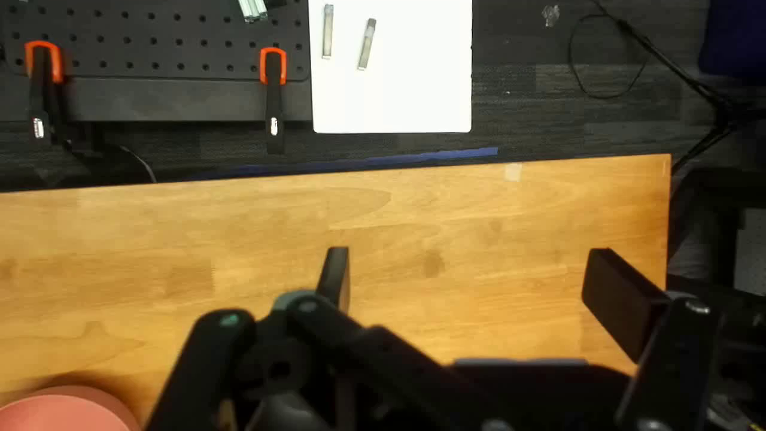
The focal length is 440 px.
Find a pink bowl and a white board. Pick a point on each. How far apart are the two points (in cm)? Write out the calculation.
Pink bowl: pixel (65, 413), depth ~ 51.2 cm
White board: pixel (392, 83), depth ~ 63.5 cm
Difference across the image ~ 57.0 cm
Depth difference = 63.5 - 51.2 = 12.3 cm
Distance = sqrt(difference across the image**2 + depth difference**2) = sqrt(57.0**2 + 12.3**2) = 58.3 cm
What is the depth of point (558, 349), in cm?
65.0
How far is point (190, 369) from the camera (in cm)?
9.0
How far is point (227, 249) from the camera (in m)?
0.536
